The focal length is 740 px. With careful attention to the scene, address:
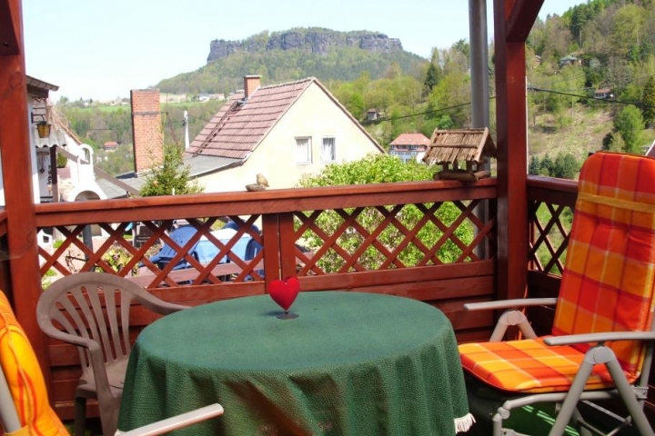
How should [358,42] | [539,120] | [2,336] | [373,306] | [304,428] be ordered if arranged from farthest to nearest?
[358,42], [539,120], [373,306], [304,428], [2,336]

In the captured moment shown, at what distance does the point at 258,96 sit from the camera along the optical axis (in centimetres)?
2564

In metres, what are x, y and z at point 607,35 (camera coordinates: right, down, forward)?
(4.37, -2.85, 11.58)

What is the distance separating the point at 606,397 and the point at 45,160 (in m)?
14.0

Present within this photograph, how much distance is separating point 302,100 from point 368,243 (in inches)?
797

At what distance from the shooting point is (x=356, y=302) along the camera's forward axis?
7.93 ft

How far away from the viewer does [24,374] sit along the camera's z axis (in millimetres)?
1434

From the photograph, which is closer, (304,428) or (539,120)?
(304,428)

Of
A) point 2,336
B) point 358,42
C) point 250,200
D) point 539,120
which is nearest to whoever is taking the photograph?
point 2,336

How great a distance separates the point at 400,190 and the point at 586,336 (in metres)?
1.48

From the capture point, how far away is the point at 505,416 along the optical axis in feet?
7.24

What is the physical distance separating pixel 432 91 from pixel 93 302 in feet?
62.7

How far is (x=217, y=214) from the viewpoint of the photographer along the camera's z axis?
3.31 meters

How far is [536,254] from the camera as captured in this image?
12.0ft

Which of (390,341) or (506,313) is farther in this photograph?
(506,313)

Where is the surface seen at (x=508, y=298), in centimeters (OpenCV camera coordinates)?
(89, 39, 363)

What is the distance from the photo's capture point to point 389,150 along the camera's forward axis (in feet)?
74.8

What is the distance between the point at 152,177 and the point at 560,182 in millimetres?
15296

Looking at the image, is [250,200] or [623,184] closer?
[623,184]

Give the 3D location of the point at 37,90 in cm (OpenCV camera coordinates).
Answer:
(-404, -178, 1032)

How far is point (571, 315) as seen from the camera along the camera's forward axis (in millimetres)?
2656

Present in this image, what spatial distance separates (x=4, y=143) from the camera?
301 cm

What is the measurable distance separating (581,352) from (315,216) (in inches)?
55.1
